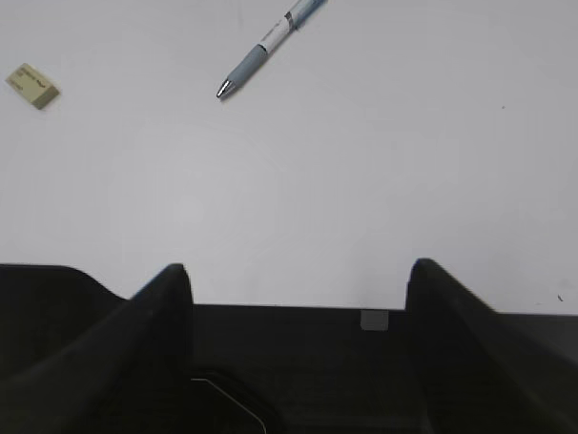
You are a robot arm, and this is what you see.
**Question:** As viewed from the wrist camera, by how much is the eraser seen at (30, 84) above or below the gripper's line?
**Answer:** 0.5 cm up.

**Question:** Looking at this frame, how far are the fingertips from the pen seen at (234, 79)?
**Answer:** About 27.1 cm from the pen seen at (234, 79).

**Question:** Please say if the eraser seen at (30, 84) is on the left or right of the tool.
**Answer:** It's left for the eraser seen at (30, 84).

**Question:** How far forward is the eraser seen at (30, 84), measured from the fingertips along where the gripper points?
**Answer:** That'd be 26.6 cm.

